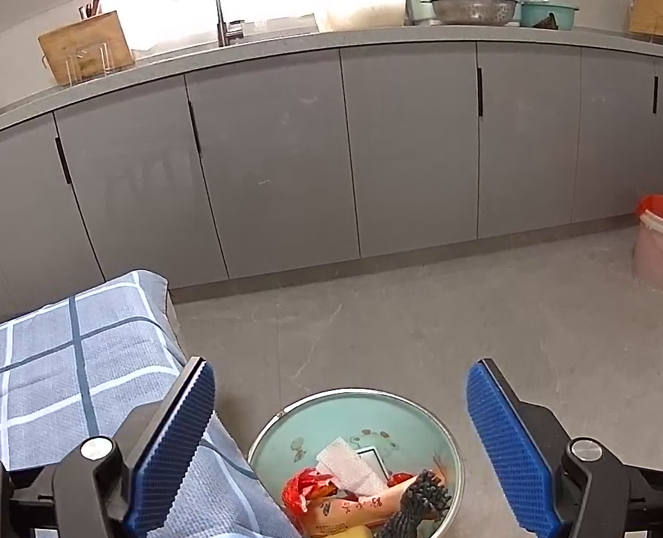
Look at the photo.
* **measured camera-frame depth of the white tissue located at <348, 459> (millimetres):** 472
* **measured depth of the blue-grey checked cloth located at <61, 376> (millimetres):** 383
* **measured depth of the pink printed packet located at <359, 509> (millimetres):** 397
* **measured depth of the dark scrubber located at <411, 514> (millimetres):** 356
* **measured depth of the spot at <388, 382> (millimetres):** 1000
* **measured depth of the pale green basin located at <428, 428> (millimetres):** 431
